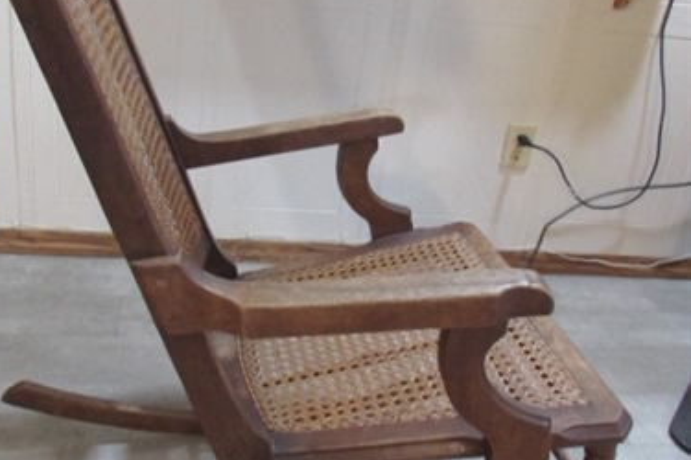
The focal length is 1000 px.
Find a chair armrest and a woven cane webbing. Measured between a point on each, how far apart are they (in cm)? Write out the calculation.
Chair armrest: at (336, 302), depth: about 99.8 cm
Woven cane webbing: at (111, 59), depth: about 116.0 cm
Offset in the image plane: about 36.4 cm
Depth offset = 116.0 - 99.8 = 16.2 cm
Straight-line distance = sqrt(offset in the image plane^2 + depth offset^2) = sqrt(36.4^2 + 16.2^2) = 39.8 cm
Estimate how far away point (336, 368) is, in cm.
124.5
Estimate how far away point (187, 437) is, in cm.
155.8
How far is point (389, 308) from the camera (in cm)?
99.9
